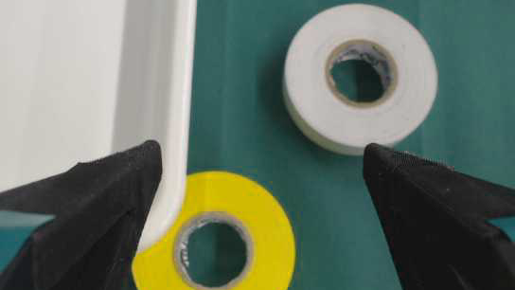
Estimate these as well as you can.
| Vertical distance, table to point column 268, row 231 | 1.8cm |
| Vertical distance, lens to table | 29.5cm |
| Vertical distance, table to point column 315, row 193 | 0.0cm |
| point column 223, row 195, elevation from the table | 1.8cm |
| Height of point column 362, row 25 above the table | 1.8cm |
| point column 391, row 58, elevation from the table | 1.8cm |
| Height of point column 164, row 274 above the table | 2.0cm |
